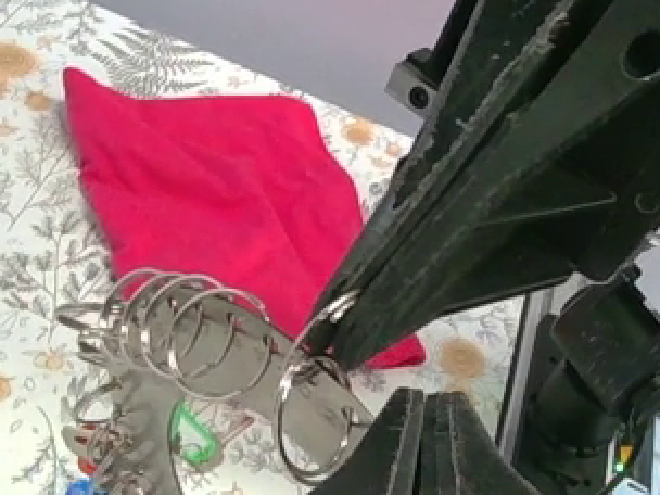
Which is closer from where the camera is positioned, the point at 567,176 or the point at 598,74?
the point at 598,74

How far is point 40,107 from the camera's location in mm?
721

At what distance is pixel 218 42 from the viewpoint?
0.87 meters

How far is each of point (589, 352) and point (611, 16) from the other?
40.5 cm

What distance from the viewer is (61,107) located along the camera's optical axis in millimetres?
728

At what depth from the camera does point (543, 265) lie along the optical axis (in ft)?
0.64

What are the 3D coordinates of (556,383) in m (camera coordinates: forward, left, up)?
(0.577, -0.160, -0.096)

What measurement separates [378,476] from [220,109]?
2.198 feet

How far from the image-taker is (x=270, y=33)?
84.7 cm

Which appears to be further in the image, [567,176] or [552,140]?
[567,176]

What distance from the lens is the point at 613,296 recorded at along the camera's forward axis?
0.52 meters

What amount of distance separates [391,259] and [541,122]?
0.124 feet

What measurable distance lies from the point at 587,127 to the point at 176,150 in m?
0.56

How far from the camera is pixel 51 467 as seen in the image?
51.4 centimetres

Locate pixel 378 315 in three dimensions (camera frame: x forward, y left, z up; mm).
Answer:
(150, -9, -12)

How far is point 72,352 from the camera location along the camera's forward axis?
1.875 feet

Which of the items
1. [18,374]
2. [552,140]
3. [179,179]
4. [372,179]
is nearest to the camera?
[552,140]

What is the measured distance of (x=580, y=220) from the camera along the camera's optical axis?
194 mm

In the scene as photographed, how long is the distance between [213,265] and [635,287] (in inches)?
11.49

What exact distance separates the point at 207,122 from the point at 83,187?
121 millimetres

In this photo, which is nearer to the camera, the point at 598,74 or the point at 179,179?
the point at 598,74

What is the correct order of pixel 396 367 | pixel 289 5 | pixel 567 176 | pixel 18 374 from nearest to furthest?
pixel 567 176 < pixel 18 374 < pixel 396 367 < pixel 289 5

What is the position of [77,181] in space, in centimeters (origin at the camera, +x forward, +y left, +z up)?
(67.4, 19.0, 4.9)
